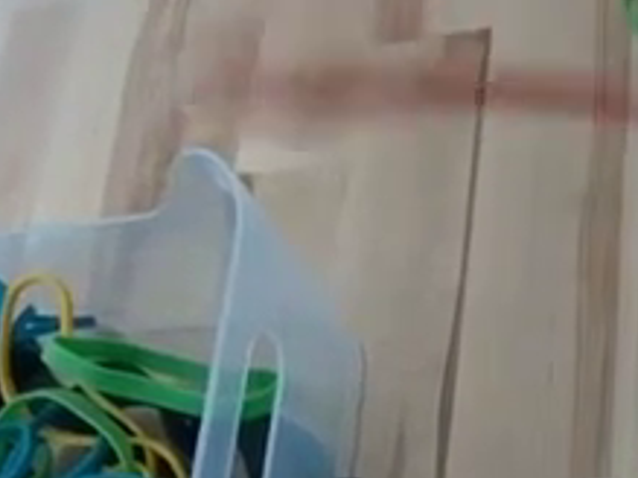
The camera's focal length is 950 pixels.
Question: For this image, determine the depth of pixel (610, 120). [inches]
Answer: 10.7 inches

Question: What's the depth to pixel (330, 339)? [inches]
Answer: 11.1 inches

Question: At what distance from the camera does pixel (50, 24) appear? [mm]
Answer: 414 millimeters

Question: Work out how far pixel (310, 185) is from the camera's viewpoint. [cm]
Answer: 31.2 centimeters

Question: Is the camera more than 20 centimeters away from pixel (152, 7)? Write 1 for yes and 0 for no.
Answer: 1

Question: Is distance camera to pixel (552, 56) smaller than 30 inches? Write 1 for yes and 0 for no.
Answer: 1

